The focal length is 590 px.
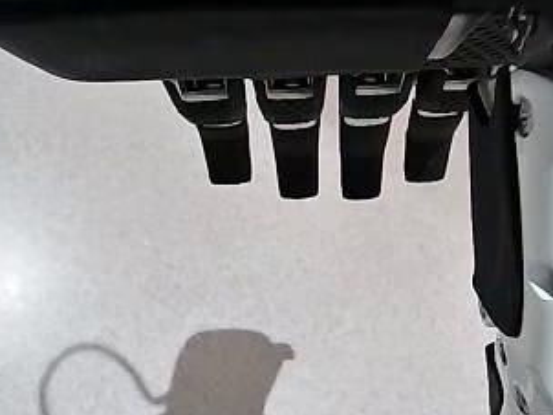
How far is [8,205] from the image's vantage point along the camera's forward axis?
1.875 ft

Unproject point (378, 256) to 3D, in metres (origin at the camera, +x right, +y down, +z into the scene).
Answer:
(0.105, 0.052, 0.603)

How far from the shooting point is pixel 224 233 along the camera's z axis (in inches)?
23.28

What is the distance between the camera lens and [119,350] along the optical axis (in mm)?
517

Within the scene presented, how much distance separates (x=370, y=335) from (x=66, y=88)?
1.330 ft

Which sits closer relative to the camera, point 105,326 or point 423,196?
point 105,326

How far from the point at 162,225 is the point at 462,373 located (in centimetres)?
32.3

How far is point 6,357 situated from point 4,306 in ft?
0.151

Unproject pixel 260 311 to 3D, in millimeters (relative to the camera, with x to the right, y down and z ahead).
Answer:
(-14, 99, 554)

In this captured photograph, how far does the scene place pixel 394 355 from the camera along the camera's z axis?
1.808 ft

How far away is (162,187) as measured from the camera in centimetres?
60.6

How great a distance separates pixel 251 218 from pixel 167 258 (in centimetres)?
9.3

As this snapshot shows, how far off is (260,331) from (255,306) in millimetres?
26

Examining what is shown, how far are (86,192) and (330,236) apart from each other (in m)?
0.242

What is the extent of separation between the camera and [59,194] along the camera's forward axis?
0.585 m

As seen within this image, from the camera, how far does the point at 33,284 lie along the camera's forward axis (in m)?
0.537

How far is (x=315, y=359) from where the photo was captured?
53.8cm

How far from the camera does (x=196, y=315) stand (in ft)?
1.782

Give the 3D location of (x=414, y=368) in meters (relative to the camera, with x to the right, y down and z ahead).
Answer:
(0.131, 0.154, 0.547)
